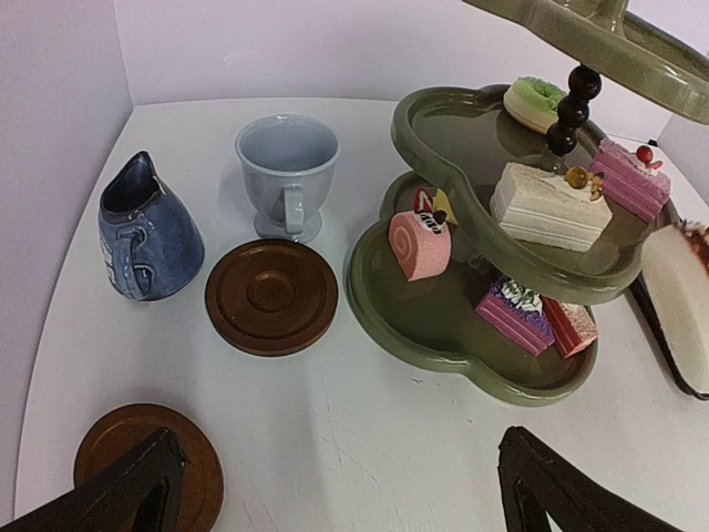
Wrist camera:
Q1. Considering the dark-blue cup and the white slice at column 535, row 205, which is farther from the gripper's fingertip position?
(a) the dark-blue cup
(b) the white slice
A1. a

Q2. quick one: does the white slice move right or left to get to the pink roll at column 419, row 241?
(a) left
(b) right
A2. a

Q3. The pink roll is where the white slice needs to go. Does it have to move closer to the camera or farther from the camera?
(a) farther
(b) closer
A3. a

